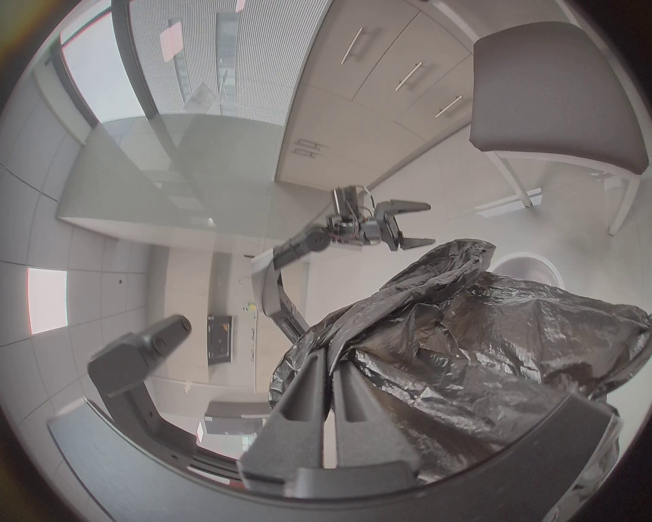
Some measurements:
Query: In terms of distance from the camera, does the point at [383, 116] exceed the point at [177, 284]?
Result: no
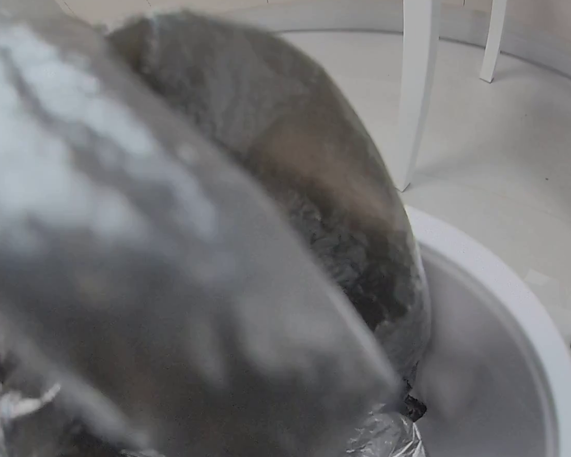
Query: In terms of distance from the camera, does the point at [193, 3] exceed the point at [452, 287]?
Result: yes
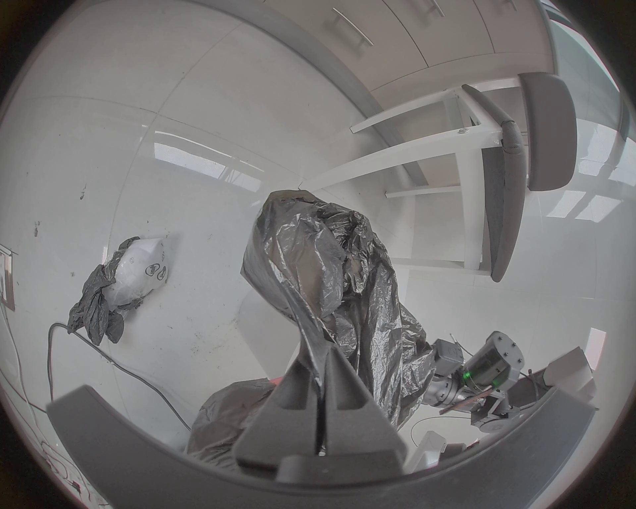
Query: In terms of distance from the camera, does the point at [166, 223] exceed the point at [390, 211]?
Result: no
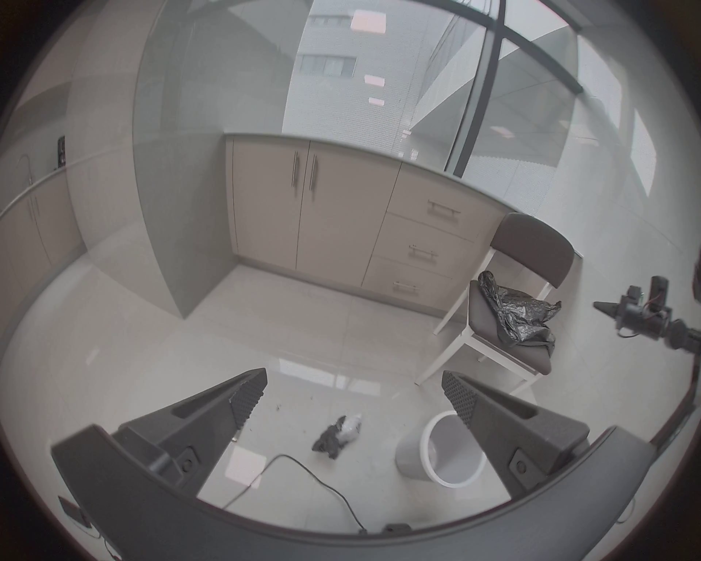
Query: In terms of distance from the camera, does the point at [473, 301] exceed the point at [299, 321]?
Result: no
